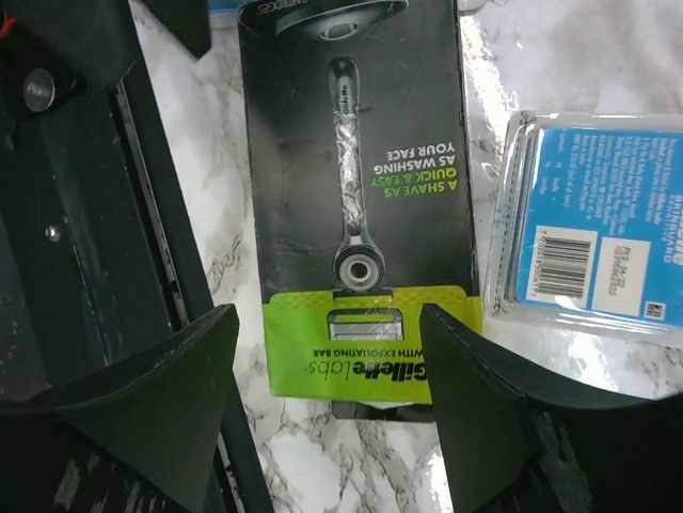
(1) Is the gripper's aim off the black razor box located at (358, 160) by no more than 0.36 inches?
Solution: No.
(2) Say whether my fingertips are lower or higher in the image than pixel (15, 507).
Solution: Higher.
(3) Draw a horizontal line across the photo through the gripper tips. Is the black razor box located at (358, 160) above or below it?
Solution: Above.
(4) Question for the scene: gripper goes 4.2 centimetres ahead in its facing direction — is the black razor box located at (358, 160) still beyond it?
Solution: Yes.
